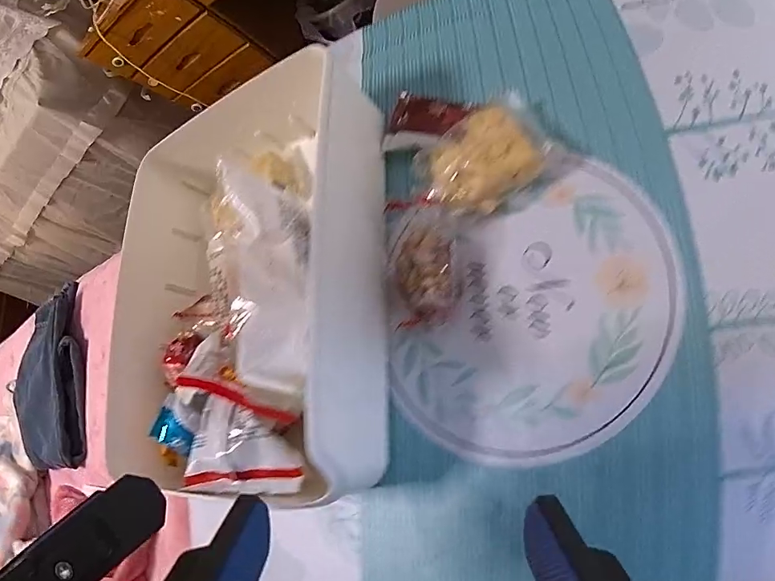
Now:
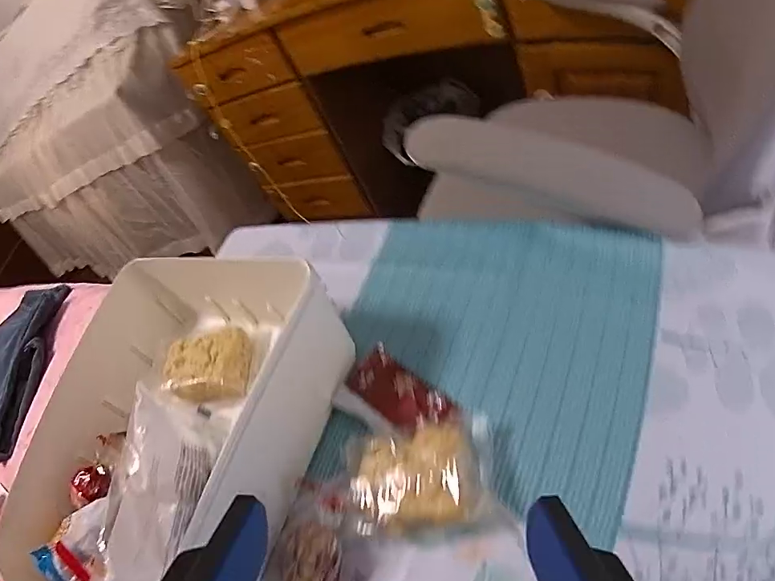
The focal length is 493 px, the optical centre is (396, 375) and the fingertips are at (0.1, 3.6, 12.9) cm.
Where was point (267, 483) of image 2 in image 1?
[358, 225]
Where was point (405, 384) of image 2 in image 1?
[437, 107]
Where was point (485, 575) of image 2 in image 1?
[580, 208]
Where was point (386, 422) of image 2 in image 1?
[436, 138]
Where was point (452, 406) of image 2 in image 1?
[484, 103]
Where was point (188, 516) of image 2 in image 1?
[306, 248]
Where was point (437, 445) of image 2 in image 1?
[490, 119]
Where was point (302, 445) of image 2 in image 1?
[373, 189]
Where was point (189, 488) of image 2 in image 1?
[297, 226]
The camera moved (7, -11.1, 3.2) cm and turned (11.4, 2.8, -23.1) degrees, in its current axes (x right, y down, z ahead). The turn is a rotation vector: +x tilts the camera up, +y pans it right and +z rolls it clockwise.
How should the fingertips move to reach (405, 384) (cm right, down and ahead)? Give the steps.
Same point in image 1: (437, 107)
Lens distortion: too large to triangulate
Estimated depth ≈ 31.8 cm
Right of the camera = (x − centre x) × depth / focal length = (405 − 396) × 31.8 / 493 = 0.6 cm
Down from the camera = (y − centre y) × depth / focal length = (384 − 375) × 31.8 / 493 = 0.6 cm
Offset = (right, down, depth) − fingertips = (0.6, 0.6, 31.8) − (0.1, 3.6, 12.9) = (0.5, -3.0, 18.9) cm
Between the fingers? no
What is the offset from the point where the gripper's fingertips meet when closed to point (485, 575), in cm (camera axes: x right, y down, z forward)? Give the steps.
Same point in image 1: (580, 208)
Lens distortion: too large to triangulate
Estimated depth ≈ 25.8 cm
Right of the camera ≈ 5.0 cm
Down from the camera ≈ 11.3 cm
Offset = (right, down, depth) − fingertips = (5.0, 11.3, 25.8) − (0.1, 3.6, 12.9) = (4.9, 7.7, 12.9) cm
Between the fingers? no
